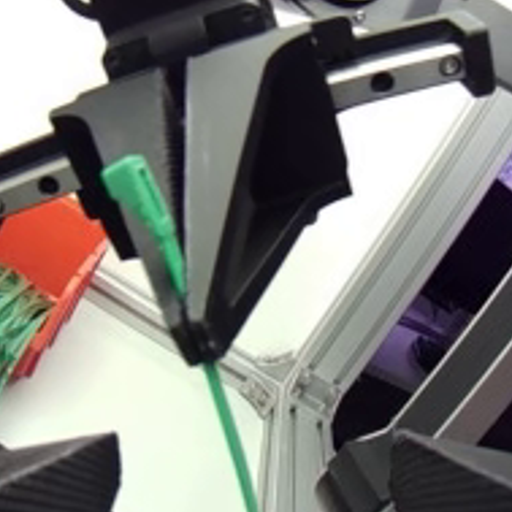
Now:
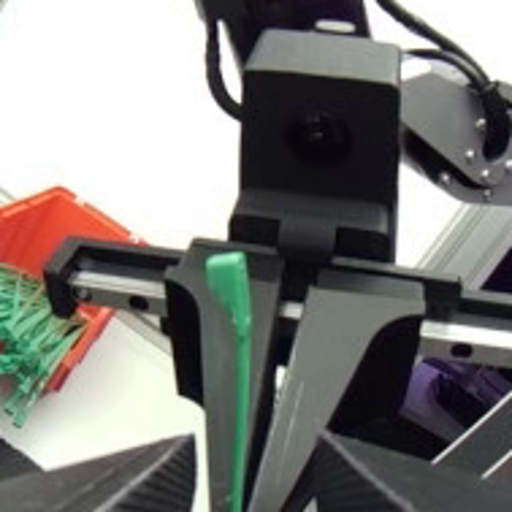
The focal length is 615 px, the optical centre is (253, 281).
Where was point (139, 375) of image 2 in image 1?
[113, 355]
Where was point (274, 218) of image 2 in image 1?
moved
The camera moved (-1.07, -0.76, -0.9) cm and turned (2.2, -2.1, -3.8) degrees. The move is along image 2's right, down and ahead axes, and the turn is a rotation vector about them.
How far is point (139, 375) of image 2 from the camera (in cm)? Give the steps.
Match in image 1: (113, 355)
Lens distortion: small
Corrected for the turn = (113, 355) rotated by (-2.2, 2.1, 3.8) degrees = (131, 370)
Shift in x = 131 − 139 = -8 px, too small to triangulate
Depth ≈ 70.9 cm
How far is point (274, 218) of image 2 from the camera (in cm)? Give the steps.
Match in image 1: it moved, so can't triangulate
Depth ≈ 17.5 cm
